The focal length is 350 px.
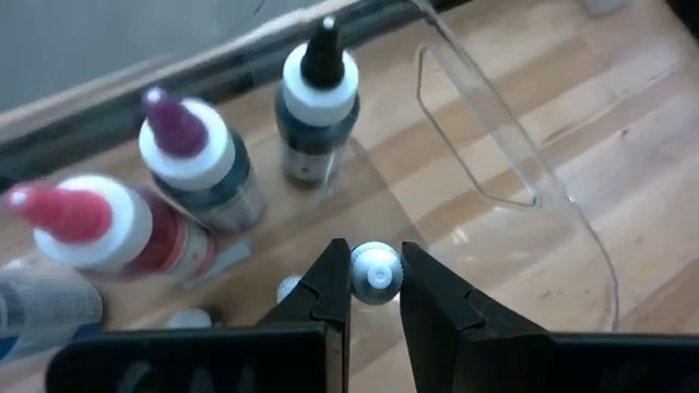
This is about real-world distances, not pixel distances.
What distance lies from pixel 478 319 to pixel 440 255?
159 mm

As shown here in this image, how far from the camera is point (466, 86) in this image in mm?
251

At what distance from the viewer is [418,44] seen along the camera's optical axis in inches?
9.96

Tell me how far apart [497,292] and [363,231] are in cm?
9.2

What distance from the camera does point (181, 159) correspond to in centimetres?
11.4

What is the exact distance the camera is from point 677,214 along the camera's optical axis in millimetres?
252

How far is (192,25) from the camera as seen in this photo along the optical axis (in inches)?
8.93

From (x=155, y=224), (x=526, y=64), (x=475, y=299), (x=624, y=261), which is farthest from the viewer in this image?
(x=526, y=64)

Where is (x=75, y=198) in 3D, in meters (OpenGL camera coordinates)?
(-0.074, 0.000, -0.094)

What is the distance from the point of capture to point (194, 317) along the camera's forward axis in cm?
18.2

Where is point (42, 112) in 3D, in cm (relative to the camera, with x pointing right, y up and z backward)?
(-16.7, 4.7, -18.9)

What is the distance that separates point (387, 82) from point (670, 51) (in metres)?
0.246

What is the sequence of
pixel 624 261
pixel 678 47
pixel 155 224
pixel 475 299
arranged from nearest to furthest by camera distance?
pixel 475 299 < pixel 155 224 < pixel 624 261 < pixel 678 47

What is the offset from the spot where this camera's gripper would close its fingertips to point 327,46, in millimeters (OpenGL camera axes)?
(-19, 73, -15)

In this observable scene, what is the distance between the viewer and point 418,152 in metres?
0.233

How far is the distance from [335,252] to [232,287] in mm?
123

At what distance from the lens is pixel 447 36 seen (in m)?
0.259

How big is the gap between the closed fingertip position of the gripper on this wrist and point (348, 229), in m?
0.104

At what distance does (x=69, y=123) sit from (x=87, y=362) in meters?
0.200

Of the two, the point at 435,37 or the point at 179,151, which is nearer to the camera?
the point at 179,151

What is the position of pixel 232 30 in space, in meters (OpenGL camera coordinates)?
(-0.078, 0.110, -0.228)

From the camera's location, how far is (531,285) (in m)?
0.223

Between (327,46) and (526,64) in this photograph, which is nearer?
(327,46)

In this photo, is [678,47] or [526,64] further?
[678,47]

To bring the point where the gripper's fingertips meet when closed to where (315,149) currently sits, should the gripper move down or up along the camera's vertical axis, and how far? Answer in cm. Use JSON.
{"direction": "up", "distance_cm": 4.2}

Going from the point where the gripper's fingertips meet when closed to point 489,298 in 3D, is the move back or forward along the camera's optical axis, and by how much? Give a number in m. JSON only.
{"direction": "back", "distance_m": 0.040}

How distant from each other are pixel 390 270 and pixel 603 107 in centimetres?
26.4
